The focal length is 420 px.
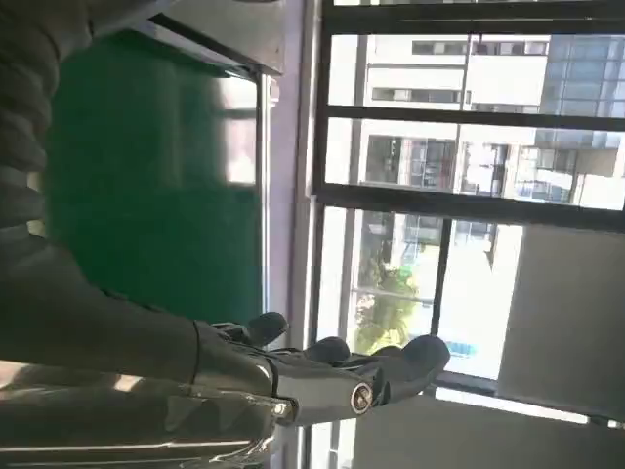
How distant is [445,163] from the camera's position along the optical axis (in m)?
2.718

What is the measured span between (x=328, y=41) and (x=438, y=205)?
1350 mm

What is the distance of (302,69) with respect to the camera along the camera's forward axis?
2.863 metres

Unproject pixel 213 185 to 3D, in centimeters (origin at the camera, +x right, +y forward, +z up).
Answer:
(-19.9, 86.7, 10.0)

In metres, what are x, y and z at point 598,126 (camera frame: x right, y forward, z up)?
(1.676, 2.380, 0.635)

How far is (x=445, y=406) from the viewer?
2558 mm

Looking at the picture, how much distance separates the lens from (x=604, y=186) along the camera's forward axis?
7.882 ft

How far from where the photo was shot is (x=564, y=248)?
233.2 centimetres

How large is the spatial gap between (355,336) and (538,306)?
126.7cm

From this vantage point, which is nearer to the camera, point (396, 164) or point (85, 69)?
point (85, 69)

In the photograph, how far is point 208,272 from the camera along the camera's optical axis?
879mm

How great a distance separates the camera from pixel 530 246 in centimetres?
239.8

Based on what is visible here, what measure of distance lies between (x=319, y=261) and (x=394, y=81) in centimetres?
135.0

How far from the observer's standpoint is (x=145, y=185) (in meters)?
0.697

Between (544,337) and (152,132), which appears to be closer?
(152,132)

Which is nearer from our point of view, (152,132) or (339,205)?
(152,132)

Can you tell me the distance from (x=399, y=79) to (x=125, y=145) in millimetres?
2450

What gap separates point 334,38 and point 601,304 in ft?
7.735

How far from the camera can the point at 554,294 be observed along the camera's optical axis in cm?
235.2

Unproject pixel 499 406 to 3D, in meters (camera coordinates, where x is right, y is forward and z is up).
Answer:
(1.125, 2.465, -1.038)

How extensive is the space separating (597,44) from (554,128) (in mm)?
510
